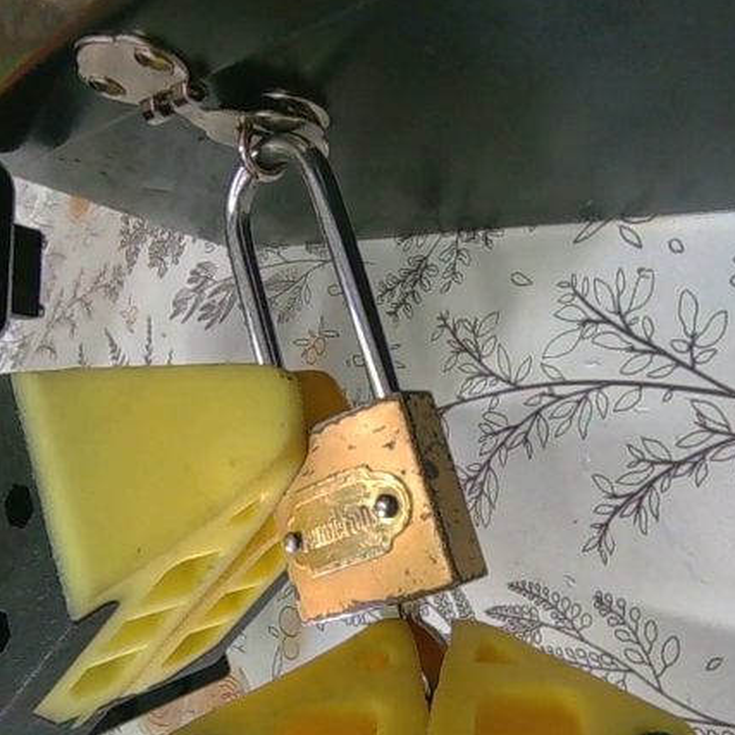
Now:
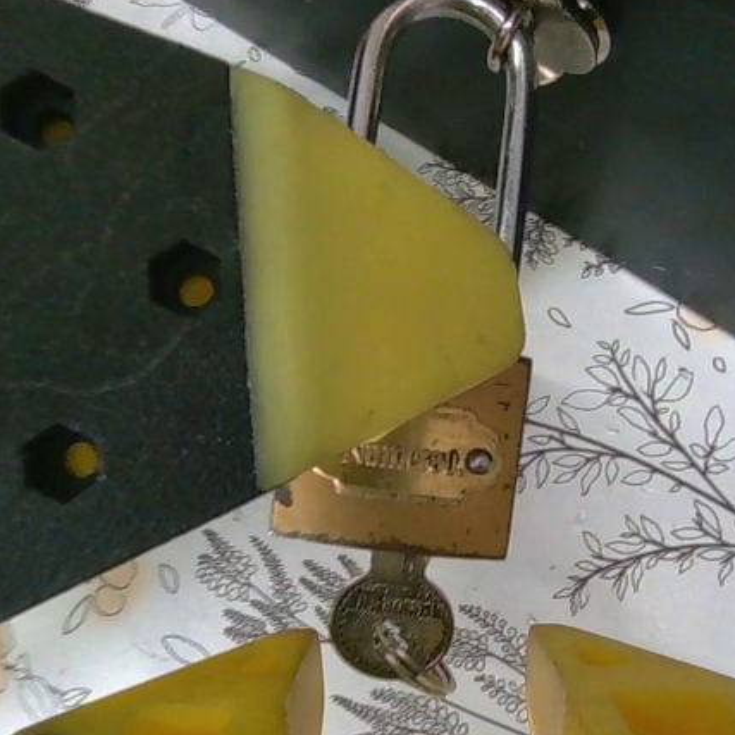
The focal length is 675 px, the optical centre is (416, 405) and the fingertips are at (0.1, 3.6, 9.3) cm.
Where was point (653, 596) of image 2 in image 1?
[676, 520]
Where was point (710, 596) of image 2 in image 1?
out of view
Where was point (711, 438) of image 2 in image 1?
[689, 326]
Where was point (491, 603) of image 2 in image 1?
[532, 573]
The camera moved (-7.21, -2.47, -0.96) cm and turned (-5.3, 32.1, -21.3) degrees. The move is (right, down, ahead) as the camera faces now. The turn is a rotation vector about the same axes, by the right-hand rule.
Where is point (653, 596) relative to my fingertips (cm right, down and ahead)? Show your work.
In image 1: (676, 520)
Lens distortion: small
Corrected for the turn = (676, 520) rotated by (5.3, -32.1, 21.3) degrees = (247, 466)
Disparity in x = 247 - 653 = -406 px
Pixels from centre = 247 - 416 = -169 px
Depth = (focal length * move right - pixels from centre * move ahead) / disparity = (675 * (-7.21) - (-169) * (-0.96)) / (-406) = (-4866.75 - 162.24) / (-406) = -5028.99 / (-406) = 12.4 cm
Right of the camera = (x - centre x) * depth / focal length = (653 - 416) * 12.4 / 675 = 4.4 cm
Down from the camera = (y - centre y) * depth / focal length = (596 - 405) * 12.4 / 675 = 3.5 cm
From the fingertips = (right, down, depth) - fingertips = (4.4, 3.5, 12.4) - (0.1, 3.6, 9.3) = (4.3, -0.1, 3.1) cm
Between the fingers? no
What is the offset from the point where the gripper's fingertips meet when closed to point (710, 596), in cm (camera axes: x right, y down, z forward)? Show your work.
In image 1: out of view, so can't triangulate
Estimated depth ~ 12.2 cm
Right of the camera = (x - centre x) * depth / focal length = (710 - 416) * 12.2 / 675 = 5.3 cm
Down from the camera = (y - centre y) * depth / focal length = (596 - 405) * 12.2 / 675 = 3.5 cm
From the fingertips = (right, down, depth) - fingertips = (5.3, 3.5, 12.2) - (0.1, 3.6, 9.3) = (5.2, -0.1, 2.9) cm
Between the fingers? no
